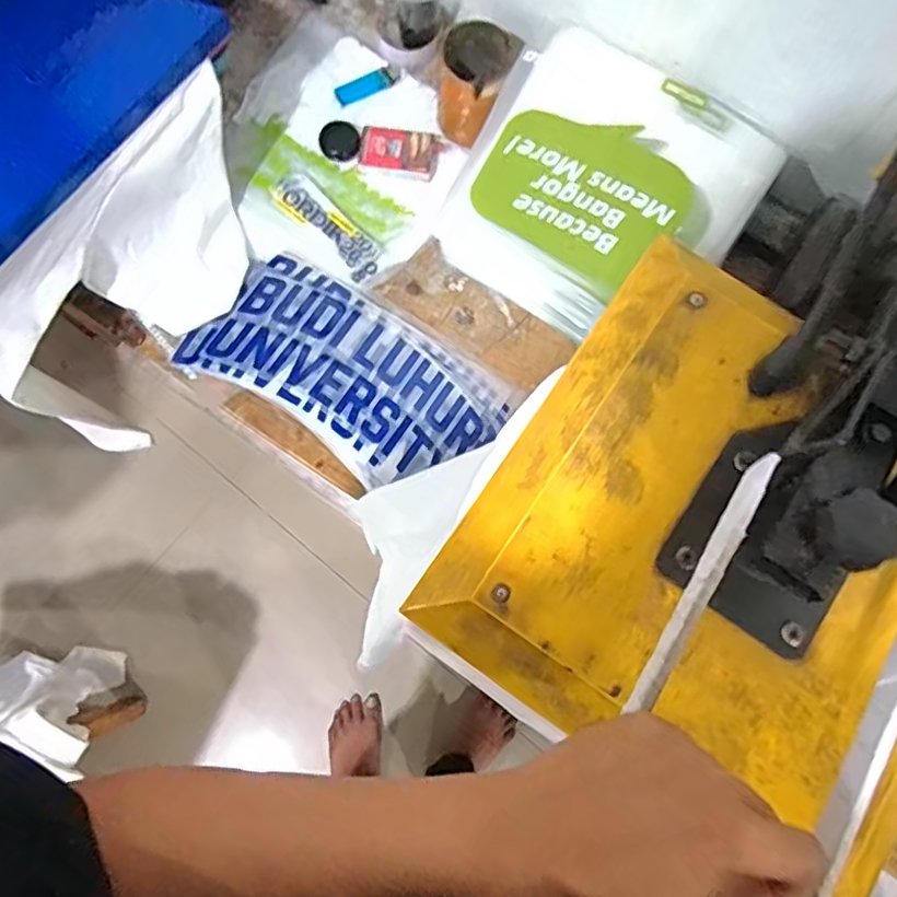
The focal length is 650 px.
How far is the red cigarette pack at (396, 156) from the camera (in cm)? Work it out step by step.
Edges: (362, 133), (444, 150)
Actual size ≈ 9.8 cm
Size in the image = √((444 - 362)² + (150 - 133)²) = 84 px
Depth = focal length · actual size / size in the image = 650 · 9.8 / 84 = 75.8 cm
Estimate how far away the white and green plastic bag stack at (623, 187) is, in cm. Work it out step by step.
Edges: (690, 86), (542, 322)
Actual size ≈ 29.9 cm
Size in the image = √((690 - 542)² + (322 - 86)²) = 279 px
Depth = focal length · actual size / size in the image = 650 · 29.9 / 279 = 69.7 cm
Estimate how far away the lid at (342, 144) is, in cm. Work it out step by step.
Edges: (318, 141), (360, 141)
Actual size ≈ 5.0 cm
Size in the image = 360 - 318 = 42 px
Depth = focal length · actual size / size in the image = 650 · 5.0 / 42 = 77.4 cm
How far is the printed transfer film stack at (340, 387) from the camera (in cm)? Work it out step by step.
Edges: (243, 284), (489, 442)
Actual size ≈ 31.8 cm
Size in the image = √((489 - 243)² + (442 - 284)²) = 292 px
Depth = focal length · actual size / size in the image = 650 · 31.8 / 292 = 70.8 cm
